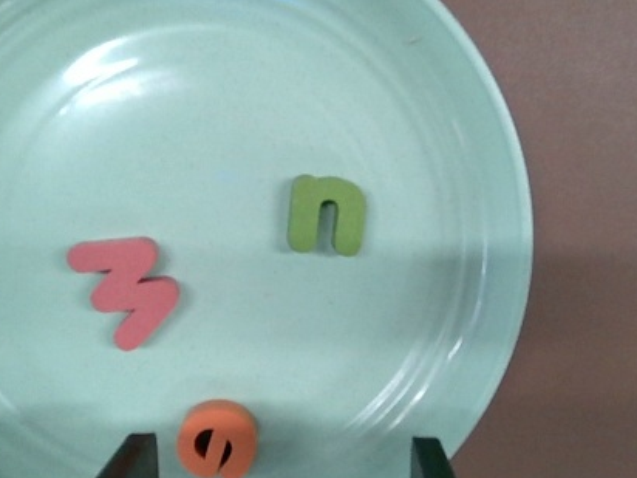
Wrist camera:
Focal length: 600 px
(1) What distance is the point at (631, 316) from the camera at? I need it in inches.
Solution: 8.4 in.
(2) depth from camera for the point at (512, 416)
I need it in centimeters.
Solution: 21.3 cm.
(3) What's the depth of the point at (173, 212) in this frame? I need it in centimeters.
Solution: 18.6 cm.
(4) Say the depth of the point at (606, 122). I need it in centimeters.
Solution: 20.2 cm.
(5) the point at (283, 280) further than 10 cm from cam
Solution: Yes.
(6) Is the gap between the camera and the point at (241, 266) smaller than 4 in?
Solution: No.
